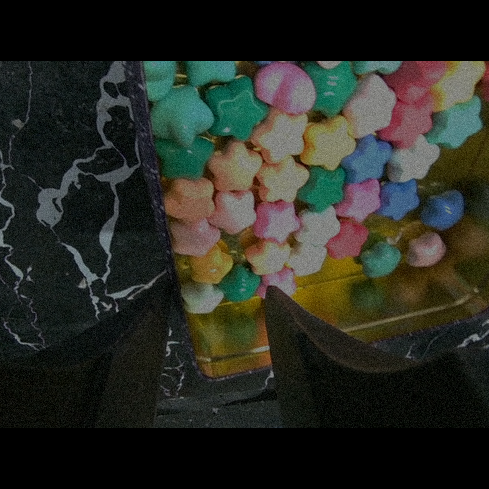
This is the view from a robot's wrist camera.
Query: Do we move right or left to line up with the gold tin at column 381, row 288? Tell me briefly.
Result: Right, that's it.
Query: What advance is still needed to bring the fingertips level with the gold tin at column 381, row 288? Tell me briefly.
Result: 35 millimeters from the fingertips.
